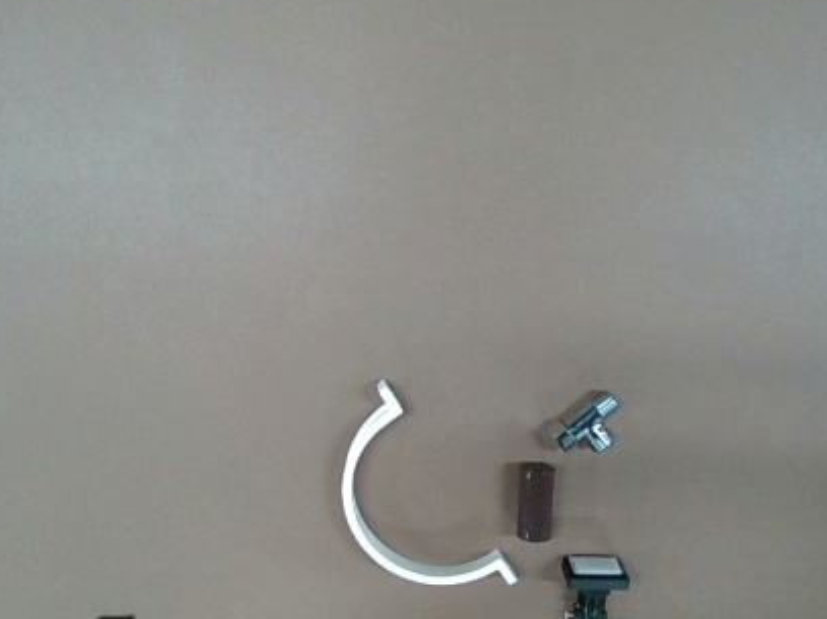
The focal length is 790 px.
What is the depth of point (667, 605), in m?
0.69
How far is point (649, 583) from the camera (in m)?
0.68
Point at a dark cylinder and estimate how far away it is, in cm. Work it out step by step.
Location: (537, 475)
Edges: (533, 541), (537, 464)
Size in the image = √((537 − 533)² + (541 − 464)²) = 77 px
Real size ≈ 6.4 cm
Depth = focal length × real size / size in the image = 790 × 6.4 / 77 = 65.7 cm
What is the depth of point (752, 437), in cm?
66.3
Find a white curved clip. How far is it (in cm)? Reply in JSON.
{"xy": [397, 563], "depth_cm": 65.6}
